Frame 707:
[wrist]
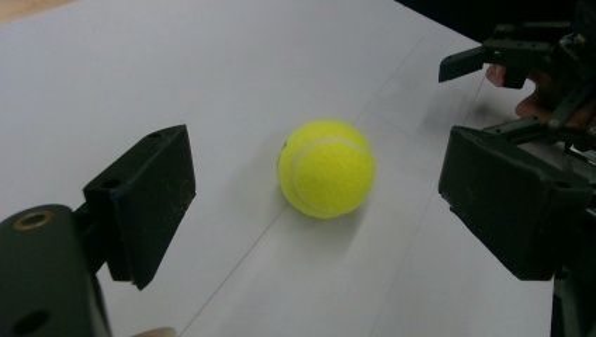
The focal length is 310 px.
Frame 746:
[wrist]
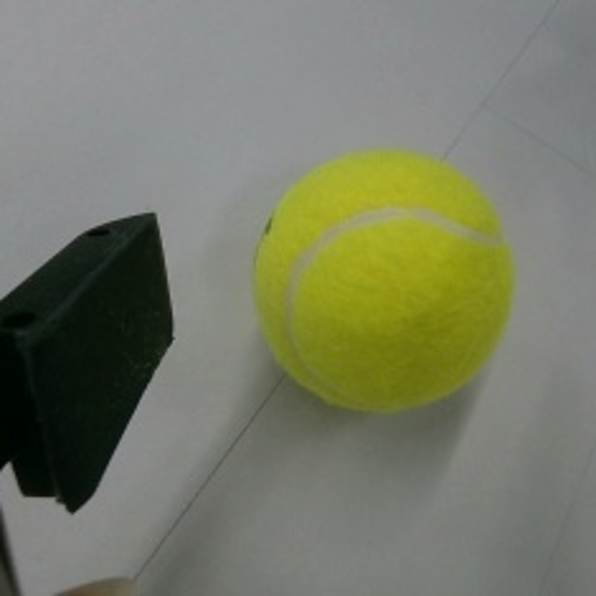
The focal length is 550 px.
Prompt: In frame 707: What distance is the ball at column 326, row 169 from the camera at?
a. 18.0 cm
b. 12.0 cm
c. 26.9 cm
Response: a

